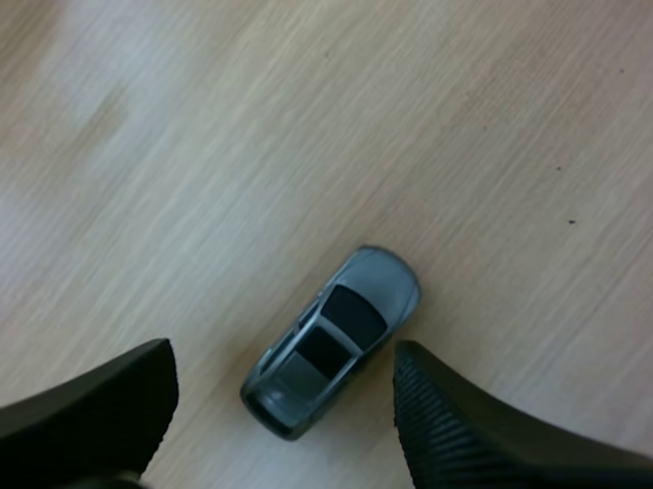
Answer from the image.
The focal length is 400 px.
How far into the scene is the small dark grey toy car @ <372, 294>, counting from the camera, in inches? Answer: 4.7 inches from the camera.
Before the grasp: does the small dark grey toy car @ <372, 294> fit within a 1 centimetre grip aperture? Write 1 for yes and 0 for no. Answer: 0
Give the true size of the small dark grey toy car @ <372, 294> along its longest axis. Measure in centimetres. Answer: I make the small dark grey toy car @ <372, 294> about 6.5 centimetres.
